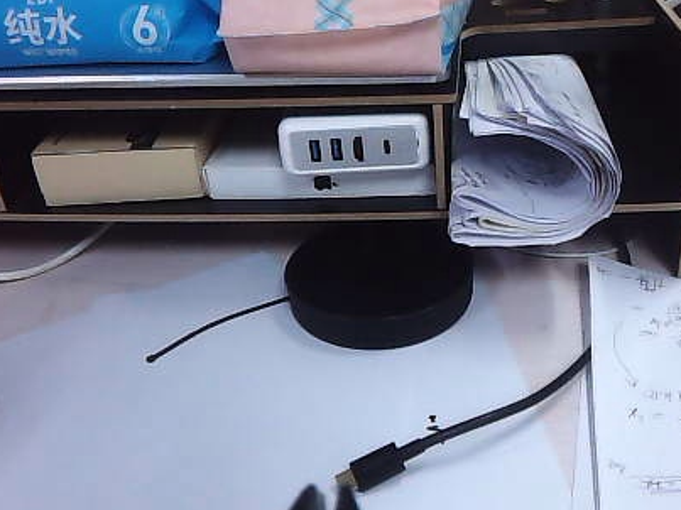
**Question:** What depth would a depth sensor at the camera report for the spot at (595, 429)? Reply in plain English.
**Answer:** Seen from the camera, the spot at (595, 429) lies at a depth of 0.317 m.

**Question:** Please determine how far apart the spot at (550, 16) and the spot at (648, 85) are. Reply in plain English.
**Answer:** Measured point to point, the spot at (550, 16) and the spot at (648, 85) are 0.074 m apart.

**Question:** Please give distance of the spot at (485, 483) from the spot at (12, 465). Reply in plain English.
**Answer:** Straight-line distance, the spot at (485, 483) to the spot at (12, 465): 0.194 m.

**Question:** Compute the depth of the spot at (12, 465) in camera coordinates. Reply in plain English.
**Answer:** The spot at (12, 465) lies at roughly 0.339 m from the camera.

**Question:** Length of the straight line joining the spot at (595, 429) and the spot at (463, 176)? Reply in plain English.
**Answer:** In the real scene, the spot at (595, 429) and the spot at (463, 176) are separated by 0.134 m, point to point.

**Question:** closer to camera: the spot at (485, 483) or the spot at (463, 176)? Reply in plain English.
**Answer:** Comparing the spot at (485, 483) with the spot at (463, 176), the nearer to the camera is the spot at (485, 483).

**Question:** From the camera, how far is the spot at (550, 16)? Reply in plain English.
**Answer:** From where the picture was taken, the spot at (550, 16) is about 0.456 m away.

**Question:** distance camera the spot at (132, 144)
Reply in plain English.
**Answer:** The distance between the lens and the spot at (132, 144) is 0.426 m.

